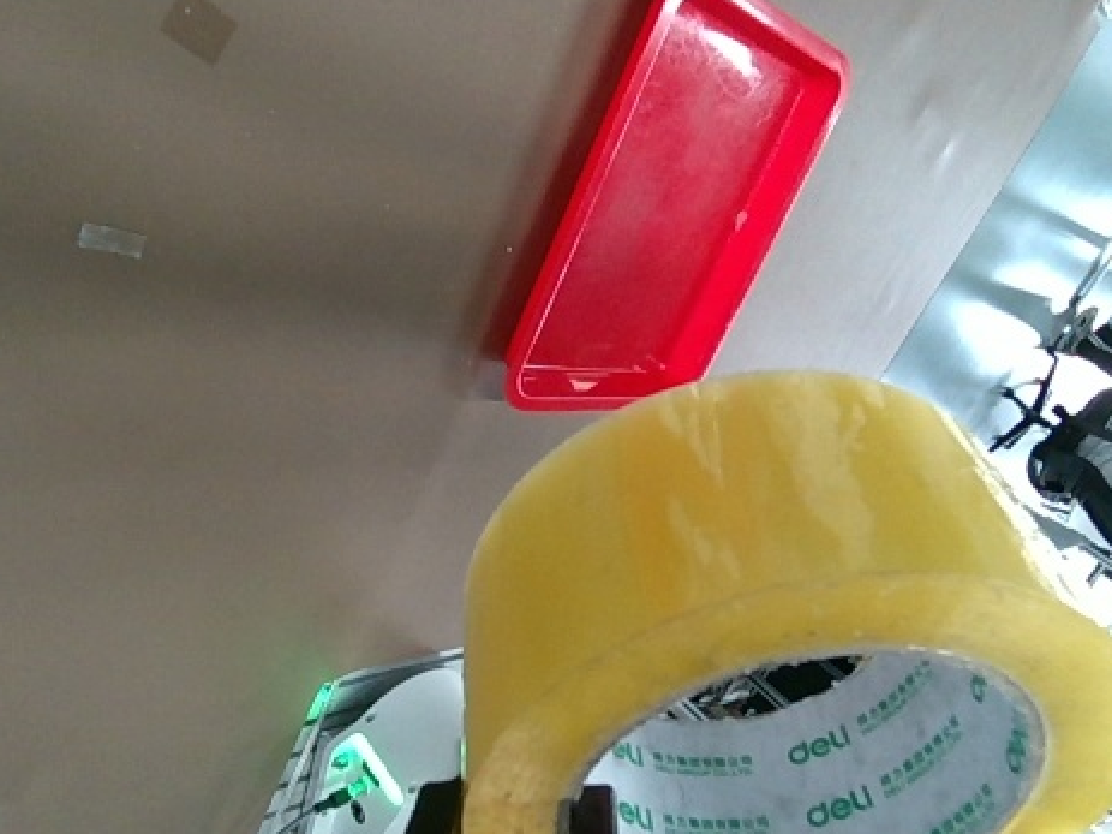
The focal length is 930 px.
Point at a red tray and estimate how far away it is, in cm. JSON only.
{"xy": [726, 102], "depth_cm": 74.8}
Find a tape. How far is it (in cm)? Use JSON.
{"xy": [738, 527], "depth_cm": 12.6}
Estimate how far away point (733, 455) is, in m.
0.136
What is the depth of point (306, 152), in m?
0.517
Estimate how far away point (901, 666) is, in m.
0.194
